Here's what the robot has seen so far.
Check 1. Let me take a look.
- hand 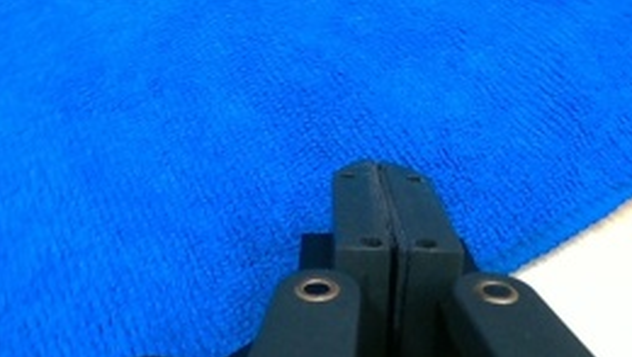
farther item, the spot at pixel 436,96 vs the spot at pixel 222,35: The spot at pixel 222,35.
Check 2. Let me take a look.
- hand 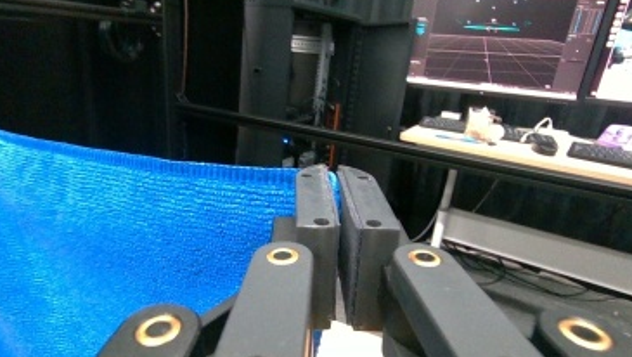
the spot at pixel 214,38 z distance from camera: 1554 mm.
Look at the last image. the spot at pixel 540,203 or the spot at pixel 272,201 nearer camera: The spot at pixel 272,201.
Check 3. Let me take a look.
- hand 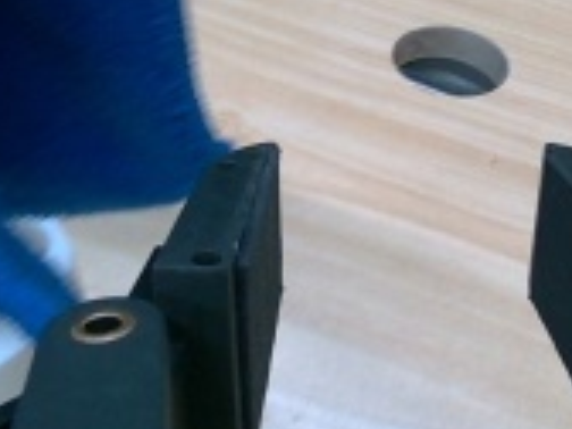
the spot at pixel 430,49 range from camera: 328 mm.
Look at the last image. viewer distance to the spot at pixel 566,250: 91 mm.
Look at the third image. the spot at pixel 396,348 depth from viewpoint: 216 mm.
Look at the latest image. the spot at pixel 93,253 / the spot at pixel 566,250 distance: 182 mm.
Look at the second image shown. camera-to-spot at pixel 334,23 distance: 1934 mm.
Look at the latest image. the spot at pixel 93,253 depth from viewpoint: 245 mm.
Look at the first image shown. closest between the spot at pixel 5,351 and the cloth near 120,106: The spot at pixel 5,351.
